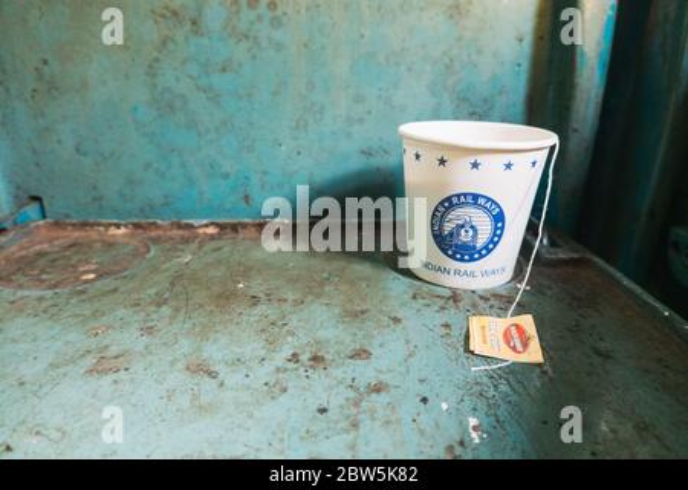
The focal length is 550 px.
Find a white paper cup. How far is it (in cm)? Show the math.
Location: (471, 196)
Edge pixels: (459, 287), (482, 123)
Apparent size = sqrt((482 - 459)^2 + (287 - 123)^2) = 166 px
Real size ≈ 6.9 cm
Distance from the camera = focal length * real size / apparent size = 550 * 6.9 / 166 = 22.9 cm
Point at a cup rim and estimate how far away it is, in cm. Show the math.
Location: (479, 135)
Edge pixels: (399, 130), (558, 140)
Apparent size = sqrt((558 - 399)^2 + (140 - 130)^2) = 159 px
Real size ≈ 7.7 cm
Distance from the camera = focal length * real size / apparent size = 550 * 7.7 / 159 = 26.6 cm
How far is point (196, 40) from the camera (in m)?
0.28
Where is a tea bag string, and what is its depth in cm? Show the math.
Location: (532, 253)
Edge pixels: (496, 366), (557, 140)
Apparent size = sqrt((557 - 496)^2 + (366 - 140)^2) = 234 px
Real size ≈ 10.7 cm
Distance from the camera = focal length * real size / apparent size = 550 * 10.7 / 234 = 25.1 cm
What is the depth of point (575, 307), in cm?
23.0
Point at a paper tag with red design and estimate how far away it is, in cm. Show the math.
Location: (505, 339)
Edge pixels: (468, 329), (541, 349)
Apparent size = sqrt((541 - 468)^2 + (349 - 329)^2) = 76 px
Real size ≈ 2.9 cm
Distance from the camera = focal length * real size / apparent size = 550 * 2.9 / 76 = 21.0 cm
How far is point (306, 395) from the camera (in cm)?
18.1
